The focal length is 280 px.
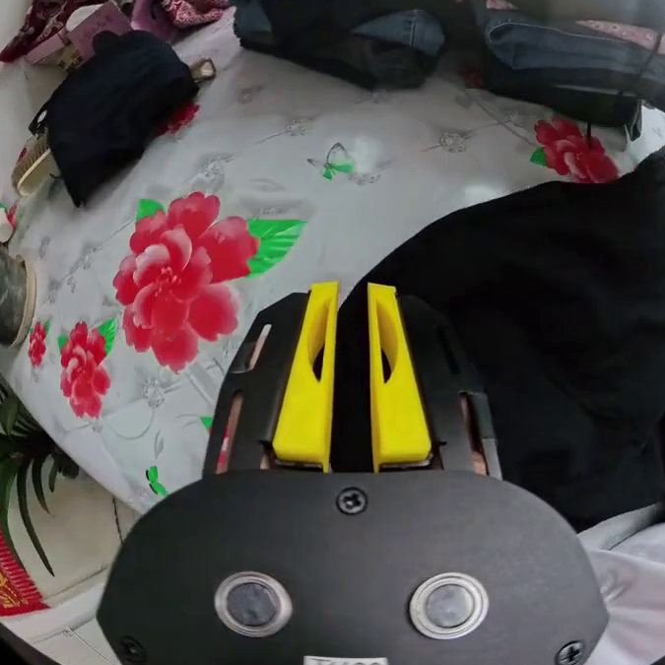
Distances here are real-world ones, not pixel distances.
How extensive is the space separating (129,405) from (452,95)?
1.942 feet

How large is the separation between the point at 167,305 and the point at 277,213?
166 millimetres

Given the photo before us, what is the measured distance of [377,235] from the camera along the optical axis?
264 millimetres

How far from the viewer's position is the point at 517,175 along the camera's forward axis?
24.8 cm

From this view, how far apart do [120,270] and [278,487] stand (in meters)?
0.387

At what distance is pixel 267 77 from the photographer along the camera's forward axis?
30.6cm

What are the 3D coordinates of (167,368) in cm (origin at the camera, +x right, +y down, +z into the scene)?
(-18.5, 4.6, 28.5)

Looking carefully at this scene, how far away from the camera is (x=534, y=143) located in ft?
0.807

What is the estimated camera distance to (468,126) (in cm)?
26.0

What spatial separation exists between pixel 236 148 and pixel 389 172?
20.4 cm

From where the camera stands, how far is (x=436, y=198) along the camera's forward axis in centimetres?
25.9

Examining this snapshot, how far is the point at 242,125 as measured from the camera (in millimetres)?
300

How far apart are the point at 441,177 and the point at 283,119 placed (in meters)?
0.223

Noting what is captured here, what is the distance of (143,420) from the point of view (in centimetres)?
28.4

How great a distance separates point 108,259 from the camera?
1.025 ft

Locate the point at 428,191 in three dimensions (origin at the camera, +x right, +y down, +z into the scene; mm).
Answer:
(103, -151, 261)

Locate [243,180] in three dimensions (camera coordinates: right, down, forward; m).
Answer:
(-0.111, -0.177, 0.290)

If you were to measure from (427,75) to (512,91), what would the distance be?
128 mm
